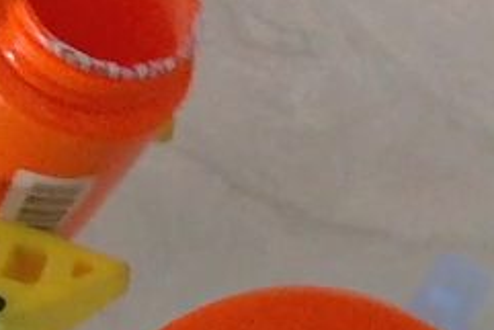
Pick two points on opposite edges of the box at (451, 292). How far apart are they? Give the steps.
True size ≈ 3.1 cm
Endpoints: (427, 277), (481, 310)
Size in pixels = sqrt((481 - 427)^2 + (310 - 277)^2) = 63 px
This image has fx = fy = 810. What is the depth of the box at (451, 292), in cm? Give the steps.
Distance from the camera = focal length * true size / size in pixels = 810 * 3.1 / 63 = 39.9 cm
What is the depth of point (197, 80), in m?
0.550
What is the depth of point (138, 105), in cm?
16.7
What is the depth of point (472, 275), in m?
0.420
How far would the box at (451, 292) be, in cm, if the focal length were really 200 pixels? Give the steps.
Distance from the camera = focal length * true size / size in pixels = 200 * 3.1 / 63 = 9.8 cm
